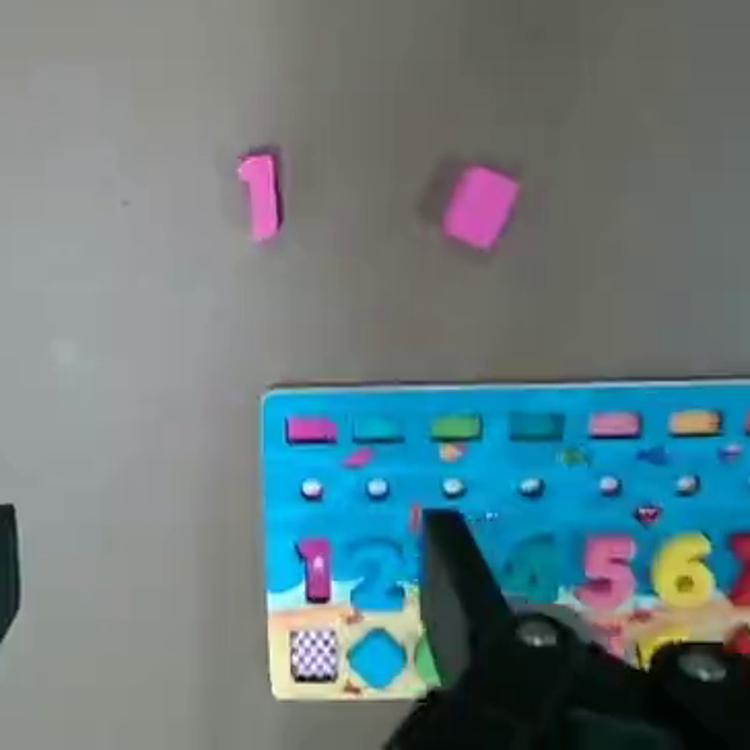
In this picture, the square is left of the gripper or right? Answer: From what I can see, right.
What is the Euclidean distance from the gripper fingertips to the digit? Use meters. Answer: Around 0.220 m, I'd say.
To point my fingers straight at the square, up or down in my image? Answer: Go up.
